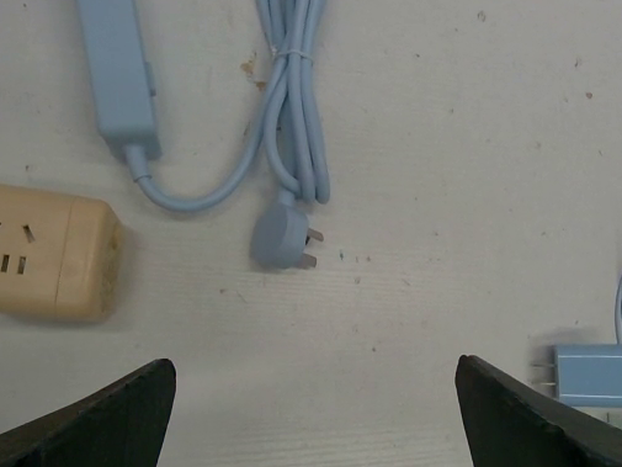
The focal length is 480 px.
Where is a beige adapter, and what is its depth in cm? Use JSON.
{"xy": [37, 251], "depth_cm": 20.6}
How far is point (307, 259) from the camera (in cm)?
29.6
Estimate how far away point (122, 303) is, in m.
0.267
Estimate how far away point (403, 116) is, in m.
0.330
